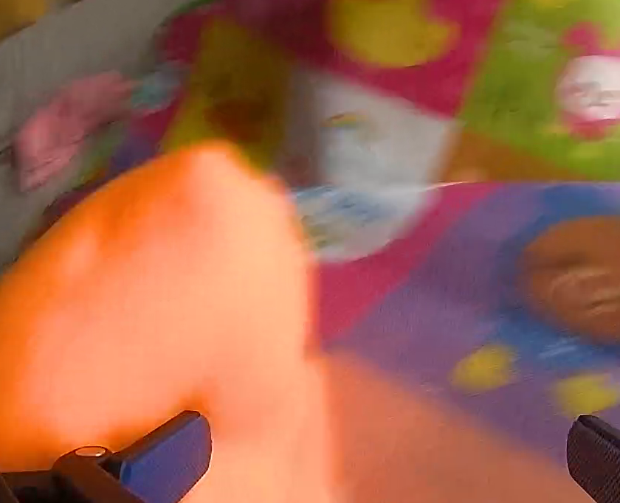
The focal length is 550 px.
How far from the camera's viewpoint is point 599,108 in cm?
48.6

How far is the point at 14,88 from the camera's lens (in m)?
1.323

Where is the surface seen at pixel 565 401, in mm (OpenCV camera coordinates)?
(101, 60, 199)

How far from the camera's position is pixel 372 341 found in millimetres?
261

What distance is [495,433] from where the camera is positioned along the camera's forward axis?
197mm

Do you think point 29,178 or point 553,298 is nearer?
point 553,298

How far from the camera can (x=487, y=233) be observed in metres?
0.300

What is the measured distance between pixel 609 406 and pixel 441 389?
7.1 cm

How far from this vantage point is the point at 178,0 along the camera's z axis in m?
1.161

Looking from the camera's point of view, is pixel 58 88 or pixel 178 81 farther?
pixel 58 88

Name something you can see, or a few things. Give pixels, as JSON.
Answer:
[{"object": "orange garment", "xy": [144, 352]}]

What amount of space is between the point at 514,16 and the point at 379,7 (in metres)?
0.133

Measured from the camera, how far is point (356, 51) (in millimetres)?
536

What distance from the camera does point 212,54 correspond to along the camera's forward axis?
709 millimetres

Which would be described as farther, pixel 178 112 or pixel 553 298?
pixel 178 112

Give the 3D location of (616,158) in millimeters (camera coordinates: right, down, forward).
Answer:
(309, -101, 497)

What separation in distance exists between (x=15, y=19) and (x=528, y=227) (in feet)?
5.217

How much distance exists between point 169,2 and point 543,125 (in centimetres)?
97.9
